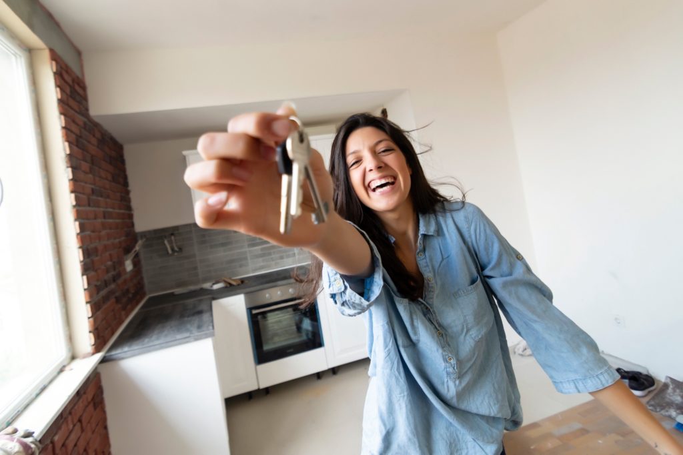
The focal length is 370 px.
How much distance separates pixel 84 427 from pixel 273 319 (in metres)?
1.49

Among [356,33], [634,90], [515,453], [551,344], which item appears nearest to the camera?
[551,344]

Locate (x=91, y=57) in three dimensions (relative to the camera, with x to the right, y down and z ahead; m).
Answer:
(-1.58, -1.07, 2.30)

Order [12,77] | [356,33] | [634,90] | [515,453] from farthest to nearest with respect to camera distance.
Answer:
1. [356,33]
2. [634,90]
3. [12,77]
4. [515,453]

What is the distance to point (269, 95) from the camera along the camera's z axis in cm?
256

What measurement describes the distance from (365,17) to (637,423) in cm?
249

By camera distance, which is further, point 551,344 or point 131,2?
point 131,2

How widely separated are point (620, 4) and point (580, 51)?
12.4 inches

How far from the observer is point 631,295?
2.39 m

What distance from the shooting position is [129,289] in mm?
2693

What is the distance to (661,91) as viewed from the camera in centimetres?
205

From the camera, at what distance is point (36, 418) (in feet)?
4.16

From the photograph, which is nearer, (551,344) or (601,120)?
(551,344)

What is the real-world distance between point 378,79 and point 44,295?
2.43 m

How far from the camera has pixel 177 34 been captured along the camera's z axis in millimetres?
2250

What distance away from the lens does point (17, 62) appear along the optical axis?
1670 millimetres

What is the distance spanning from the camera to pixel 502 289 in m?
0.84

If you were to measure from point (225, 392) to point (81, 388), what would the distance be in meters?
1.32

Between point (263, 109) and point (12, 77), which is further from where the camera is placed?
point (263, 109)

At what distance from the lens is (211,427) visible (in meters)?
1.98

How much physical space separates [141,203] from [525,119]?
3275mm

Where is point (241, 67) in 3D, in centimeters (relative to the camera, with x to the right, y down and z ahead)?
(-69, -110, 253)

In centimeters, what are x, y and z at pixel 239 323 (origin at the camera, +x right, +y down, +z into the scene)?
(-79, 75, 283)
